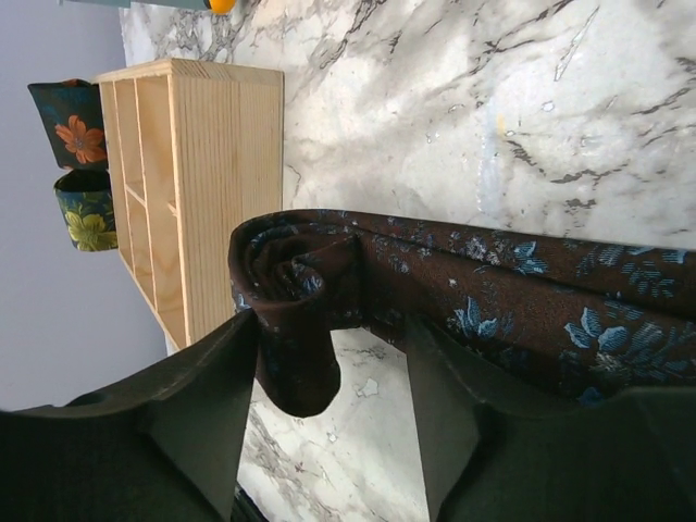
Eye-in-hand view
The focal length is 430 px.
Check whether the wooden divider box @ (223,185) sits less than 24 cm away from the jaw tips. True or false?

true

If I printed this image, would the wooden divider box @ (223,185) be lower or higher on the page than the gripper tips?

higher

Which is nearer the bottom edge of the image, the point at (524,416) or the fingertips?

the point at (524,416)

